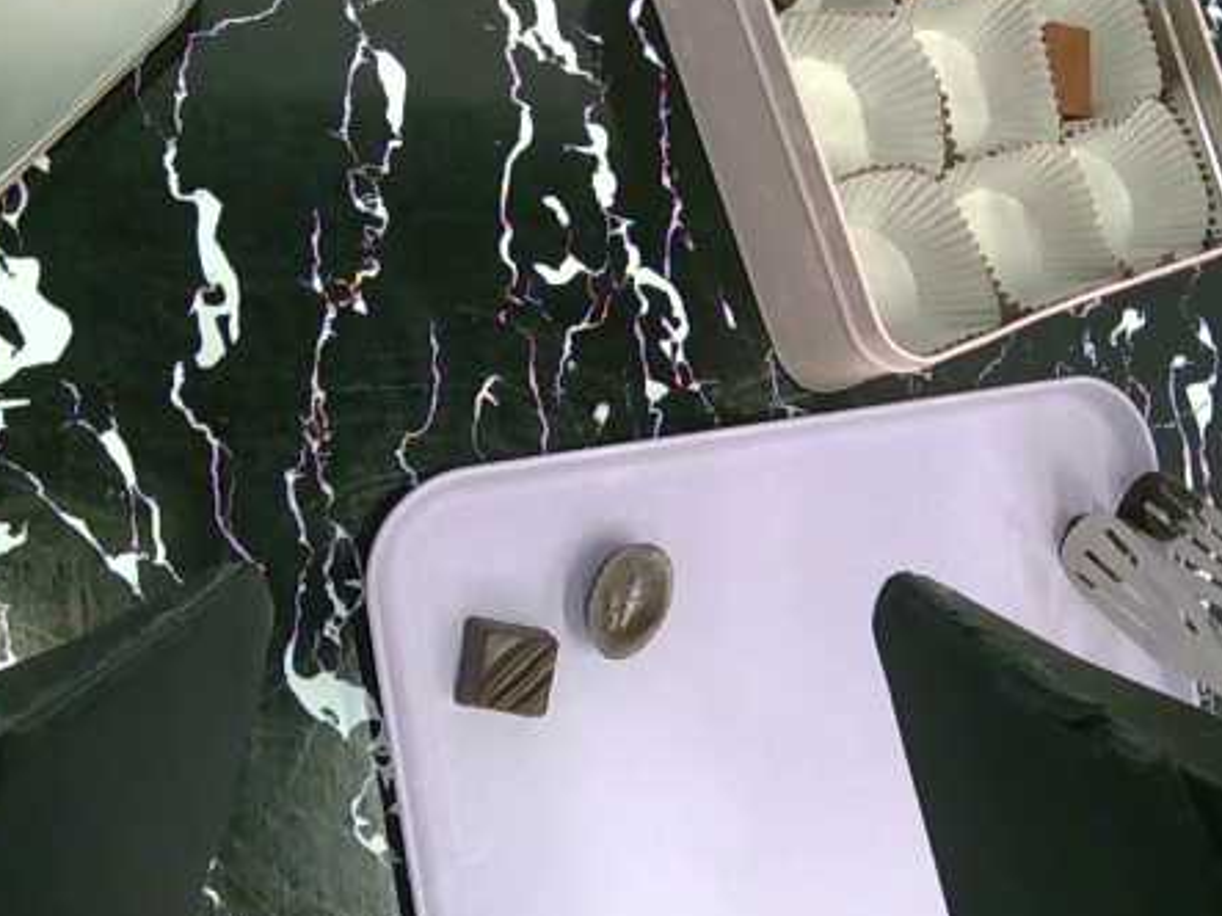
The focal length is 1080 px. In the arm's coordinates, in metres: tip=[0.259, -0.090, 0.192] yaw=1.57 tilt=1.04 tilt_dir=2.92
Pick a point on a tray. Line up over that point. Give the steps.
Tray: at (677, 892)
Spot straight below the gripper: (366, 597)
Offset right in the picture ≈ 0.103 m
Offset up in the picture ≈ -0.093 m
Picture right, in the arm's axes = (cos(yaw), sin(yaw)) = (cos(1.57), sin(1.57)) = (0.001, 1.000)
Picture up, in the arm's axes = (-sin(yaw), cos(yaw)) = (-1.000, 0.001)
Move = offset right × picture right + offset up × picture up = 0.103 × (0.001, 1.000) + (-0.093) × (-1.000, 0.001) = (0.093, 0.103) m
Goal = tip + move = (0.259, -0.090) + (0.093, 0.103) = (0.352, 0.013) m
Length of the move = √(0.093² + 0.103²) = 0.139 m
Lined up before the move (within 0.02 m)? 0.139 ≥ 0.02, so no
